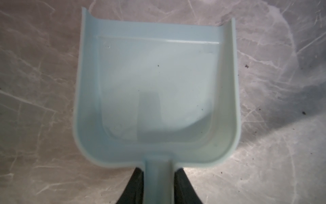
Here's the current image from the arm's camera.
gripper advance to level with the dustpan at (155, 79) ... 4.2 centimeters
